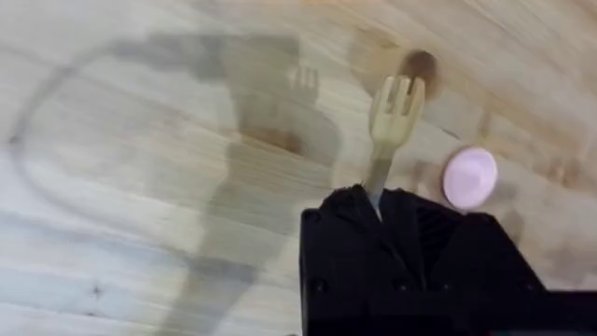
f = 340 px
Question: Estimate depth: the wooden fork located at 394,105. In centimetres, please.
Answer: 18.6

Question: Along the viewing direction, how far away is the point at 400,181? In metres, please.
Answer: 0.416

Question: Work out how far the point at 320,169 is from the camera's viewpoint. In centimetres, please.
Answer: 38.3

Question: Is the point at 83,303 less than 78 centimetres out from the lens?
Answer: Yes.

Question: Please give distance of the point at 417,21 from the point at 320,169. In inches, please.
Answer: 7.6

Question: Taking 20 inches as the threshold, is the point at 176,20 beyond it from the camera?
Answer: No.

